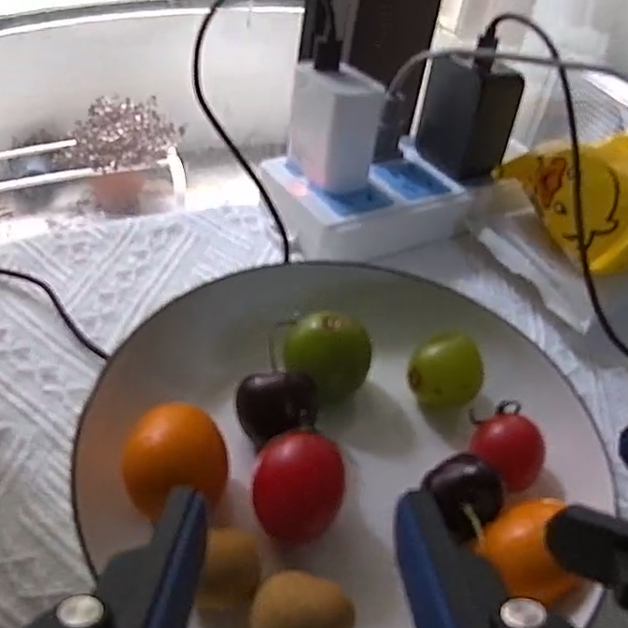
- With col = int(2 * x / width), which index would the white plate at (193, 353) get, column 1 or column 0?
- column 0
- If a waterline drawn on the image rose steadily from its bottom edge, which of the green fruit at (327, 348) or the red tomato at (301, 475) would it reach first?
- the red tomato
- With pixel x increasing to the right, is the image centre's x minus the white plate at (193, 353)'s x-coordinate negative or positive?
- positive
